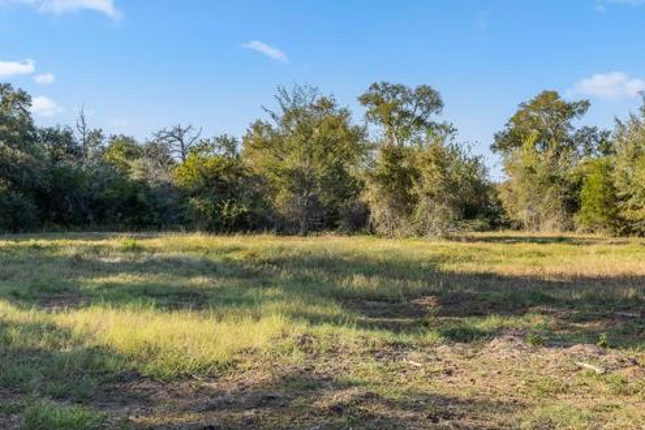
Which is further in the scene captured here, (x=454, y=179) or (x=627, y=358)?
(x=454, y=179)

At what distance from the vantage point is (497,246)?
2455cm

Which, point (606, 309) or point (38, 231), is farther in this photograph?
point (38, 231)

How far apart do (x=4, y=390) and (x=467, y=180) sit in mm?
25588

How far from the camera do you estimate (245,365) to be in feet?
22.5

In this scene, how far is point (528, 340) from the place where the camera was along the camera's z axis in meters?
8.44

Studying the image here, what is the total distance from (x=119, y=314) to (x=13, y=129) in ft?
105

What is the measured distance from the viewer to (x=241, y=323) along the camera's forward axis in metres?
8.77

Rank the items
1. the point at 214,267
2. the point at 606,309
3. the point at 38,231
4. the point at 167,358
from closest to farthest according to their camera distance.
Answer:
the point at 167,358 < the point at 606,309 < the point at 214,267 < the point at 38,231

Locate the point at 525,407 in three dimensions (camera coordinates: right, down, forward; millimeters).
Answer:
(1806, 1708, 5475)

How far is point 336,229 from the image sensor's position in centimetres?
3444

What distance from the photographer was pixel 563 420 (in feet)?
16.5

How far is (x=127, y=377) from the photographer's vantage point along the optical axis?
248 inches

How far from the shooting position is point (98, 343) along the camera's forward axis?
7429mm

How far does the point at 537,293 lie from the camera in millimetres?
12904

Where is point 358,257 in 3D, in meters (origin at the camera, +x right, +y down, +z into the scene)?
(1.18, 1.37, 19.87)

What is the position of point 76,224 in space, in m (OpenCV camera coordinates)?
(-14.88, 0.59, 37.17)

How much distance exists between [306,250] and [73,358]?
48.0ft

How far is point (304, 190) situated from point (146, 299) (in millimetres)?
22880

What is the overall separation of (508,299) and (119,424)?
371 inches

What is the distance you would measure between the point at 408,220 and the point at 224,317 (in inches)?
856

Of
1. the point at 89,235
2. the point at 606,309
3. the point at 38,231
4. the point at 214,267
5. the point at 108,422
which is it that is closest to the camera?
the point at 108,422

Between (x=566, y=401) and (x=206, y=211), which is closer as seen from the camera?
(x=566, y=401)
